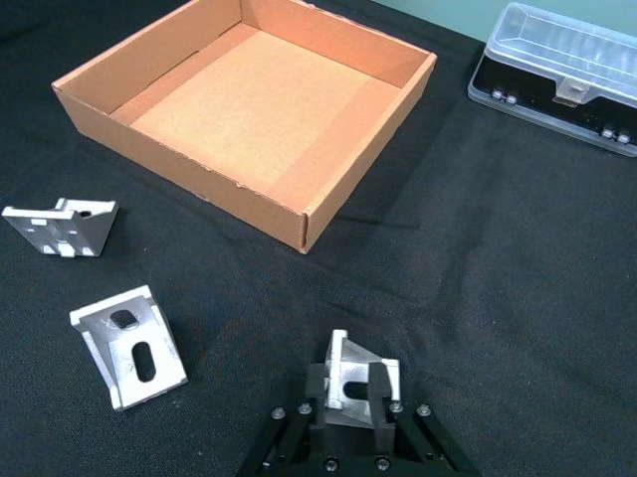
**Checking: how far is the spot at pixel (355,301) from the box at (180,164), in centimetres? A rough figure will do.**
Just about 14 cm.

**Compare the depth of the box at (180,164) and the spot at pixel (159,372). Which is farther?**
The box at (180,164), by depth.

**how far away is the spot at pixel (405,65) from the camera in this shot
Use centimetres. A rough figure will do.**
Roughly 33 cm.

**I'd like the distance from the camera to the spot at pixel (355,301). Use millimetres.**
Close to 234 mm.

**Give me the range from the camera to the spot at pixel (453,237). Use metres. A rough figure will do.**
It's about 0.27 m away.

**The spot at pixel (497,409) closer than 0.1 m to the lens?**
nope

